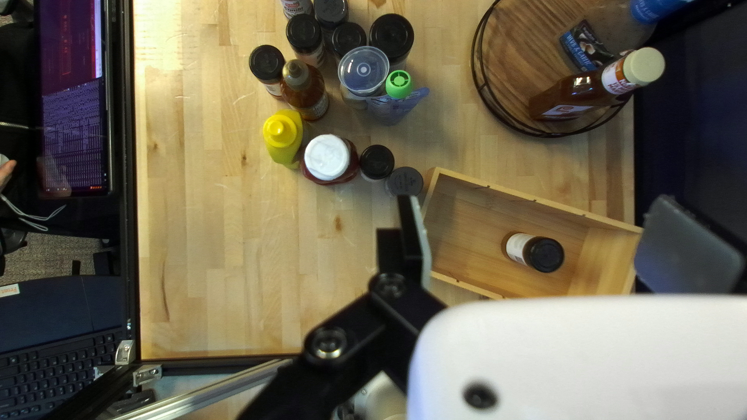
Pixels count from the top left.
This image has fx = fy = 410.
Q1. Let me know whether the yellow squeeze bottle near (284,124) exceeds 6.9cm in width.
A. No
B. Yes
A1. A

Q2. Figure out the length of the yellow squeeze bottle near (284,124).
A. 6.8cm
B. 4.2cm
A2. A

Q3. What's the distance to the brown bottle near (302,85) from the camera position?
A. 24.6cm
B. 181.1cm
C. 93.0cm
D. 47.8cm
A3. D

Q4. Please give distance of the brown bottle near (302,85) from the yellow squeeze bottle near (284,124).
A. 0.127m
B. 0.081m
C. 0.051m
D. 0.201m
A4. C

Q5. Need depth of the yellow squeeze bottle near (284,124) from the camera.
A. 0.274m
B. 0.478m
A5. B

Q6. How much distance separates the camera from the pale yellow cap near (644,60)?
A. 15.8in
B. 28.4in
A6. A

